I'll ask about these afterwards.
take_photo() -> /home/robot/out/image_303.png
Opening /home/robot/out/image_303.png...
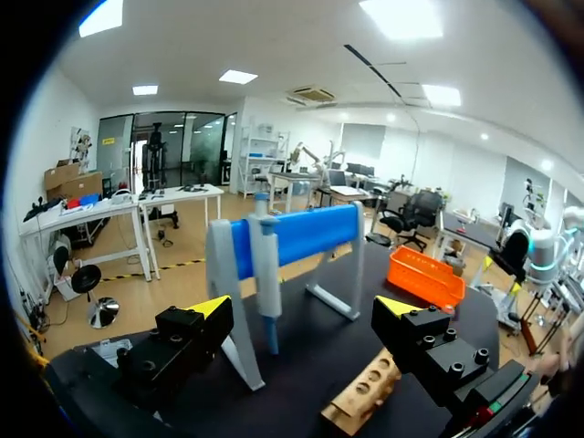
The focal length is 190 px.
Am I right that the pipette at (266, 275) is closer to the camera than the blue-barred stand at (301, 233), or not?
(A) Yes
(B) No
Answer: (A)
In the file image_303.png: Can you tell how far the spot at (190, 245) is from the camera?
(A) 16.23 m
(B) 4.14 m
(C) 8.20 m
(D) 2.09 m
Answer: (D)
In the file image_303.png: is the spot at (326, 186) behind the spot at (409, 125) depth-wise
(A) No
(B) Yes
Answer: (A)
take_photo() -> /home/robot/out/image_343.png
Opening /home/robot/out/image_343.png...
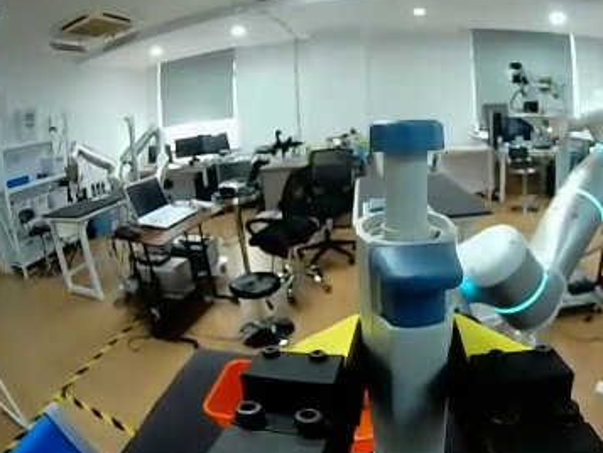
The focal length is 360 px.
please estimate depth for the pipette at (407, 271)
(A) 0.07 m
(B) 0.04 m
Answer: (A)
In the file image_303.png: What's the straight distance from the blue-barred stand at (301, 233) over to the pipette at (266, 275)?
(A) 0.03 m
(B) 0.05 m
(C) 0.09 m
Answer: (C)
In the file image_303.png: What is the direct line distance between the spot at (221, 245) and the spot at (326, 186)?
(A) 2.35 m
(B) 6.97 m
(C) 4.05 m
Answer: (A)
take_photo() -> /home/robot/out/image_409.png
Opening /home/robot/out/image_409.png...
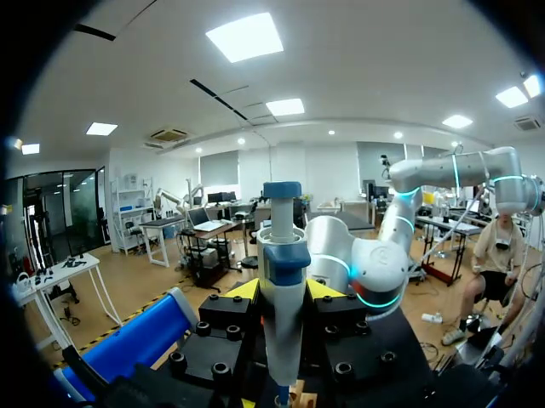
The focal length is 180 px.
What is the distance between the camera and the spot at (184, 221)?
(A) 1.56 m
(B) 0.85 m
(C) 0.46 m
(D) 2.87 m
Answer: (D)
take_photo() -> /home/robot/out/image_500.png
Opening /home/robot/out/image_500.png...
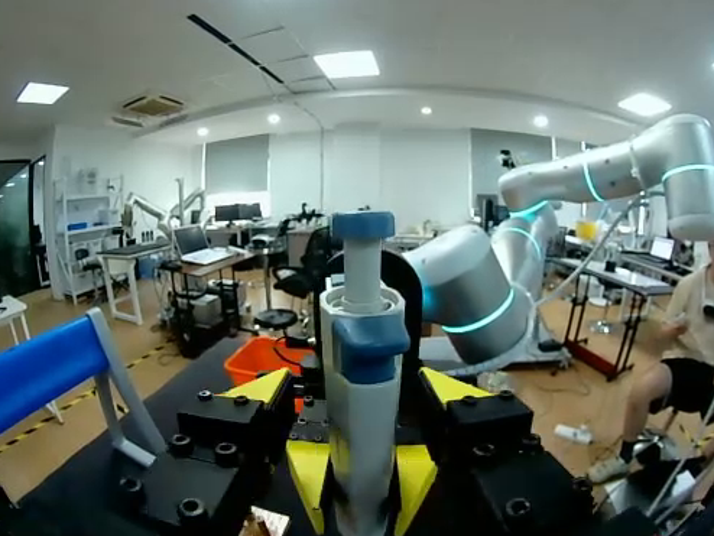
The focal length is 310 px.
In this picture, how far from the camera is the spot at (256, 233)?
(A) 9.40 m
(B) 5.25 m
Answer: (B)
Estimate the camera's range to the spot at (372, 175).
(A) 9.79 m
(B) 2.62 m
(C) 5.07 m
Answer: (C)
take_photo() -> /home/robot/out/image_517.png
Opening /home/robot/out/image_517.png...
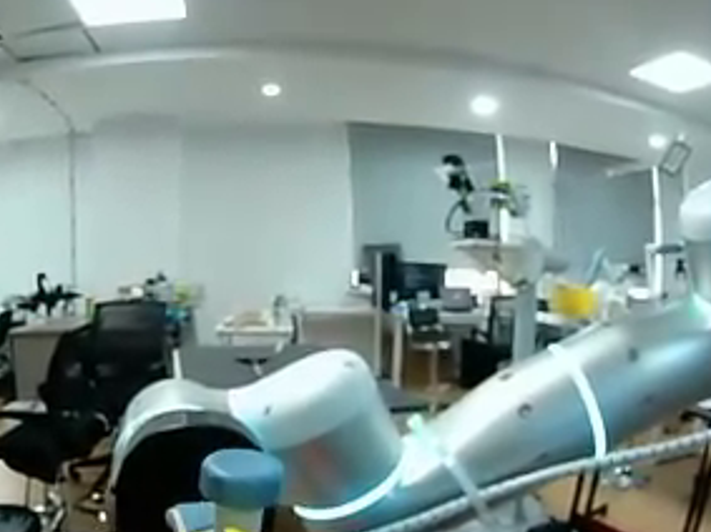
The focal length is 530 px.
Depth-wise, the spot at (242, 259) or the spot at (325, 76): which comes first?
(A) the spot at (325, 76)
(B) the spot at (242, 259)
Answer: (A)
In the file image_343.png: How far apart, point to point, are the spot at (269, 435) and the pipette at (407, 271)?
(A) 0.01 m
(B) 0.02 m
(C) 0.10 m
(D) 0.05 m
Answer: (D)
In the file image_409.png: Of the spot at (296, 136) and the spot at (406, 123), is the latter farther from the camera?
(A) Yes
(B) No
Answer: (B)
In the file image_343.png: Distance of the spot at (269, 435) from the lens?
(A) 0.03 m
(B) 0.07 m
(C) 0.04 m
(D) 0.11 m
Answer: (B)
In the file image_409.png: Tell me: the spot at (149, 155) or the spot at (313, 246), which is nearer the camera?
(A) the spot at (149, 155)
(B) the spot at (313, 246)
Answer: (B)
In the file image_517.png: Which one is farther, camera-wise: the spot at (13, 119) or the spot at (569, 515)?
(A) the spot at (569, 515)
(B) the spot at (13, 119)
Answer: (B)
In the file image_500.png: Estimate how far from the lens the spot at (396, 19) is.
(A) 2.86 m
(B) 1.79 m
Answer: (B)
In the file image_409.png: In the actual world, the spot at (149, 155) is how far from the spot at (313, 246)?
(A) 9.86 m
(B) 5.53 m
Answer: (B)
